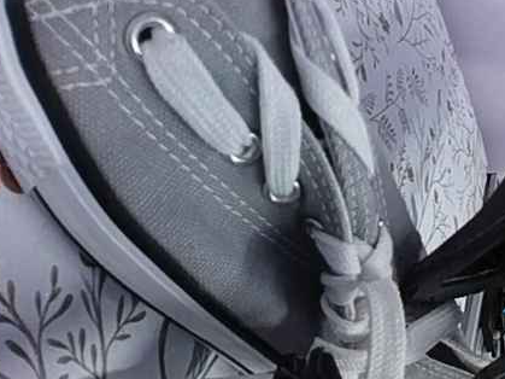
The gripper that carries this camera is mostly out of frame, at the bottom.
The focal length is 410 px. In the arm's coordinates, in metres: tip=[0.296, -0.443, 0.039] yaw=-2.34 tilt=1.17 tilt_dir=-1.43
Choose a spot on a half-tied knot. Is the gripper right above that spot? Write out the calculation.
Half-tied knot: at (352, 269)
Where the gripper would land: (307, 369)
Error right in the picture ≈ 0.000 m
Error up in the picture ≈ 0.025 m
Picture right, in the arm's axes = (cos(yaw), sin(yaw)) = (cos(-2.34), sin(-2.34)) = (-0.696, -0.718)
Picture up, in the arm's axes = (-sin(yaw), cos(yaw)) = (0.718, -0.696)
Move = error right × picture right + error up × picture up = 0.000 × (-0.696, -0.718) + 0.025 × (0.718, -0.696) = (0.018, -0.017) m
Goal = tip + move = (0.296, -0.443) + (0.018, -0.017) = (0.314, -0.460) m
Distance to move = √(0.018² + (-0.017)²) = 0.025 m
Lined up (within 0.02 m)? 0.025 ≥ 0.02, so no
